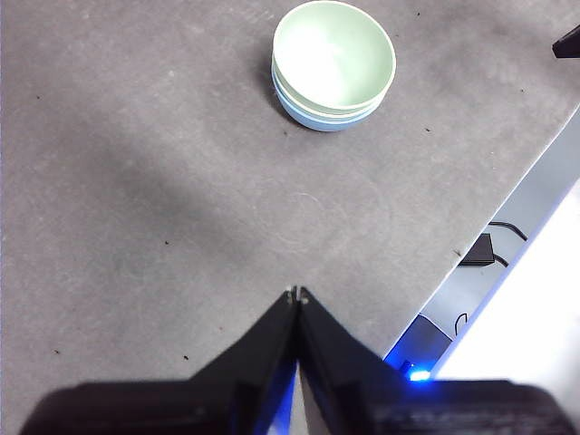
(1) Measure how much further back the surface at (x=519, y=180) is relative to the surface at (x=194, y=299). Tell me briefly.
Solution: About 8.7 cm further away.
(2) What's the z-distance of the top green bowl at (x=333, y=57) from the camera? Tell me briefly.
Solution: It's roughly 53.0 cm from the lens.
(3) Is distance camera to the surface at (x=77, y=200) smaller than 22 cm? Reply YES or NO.
Solution: NO
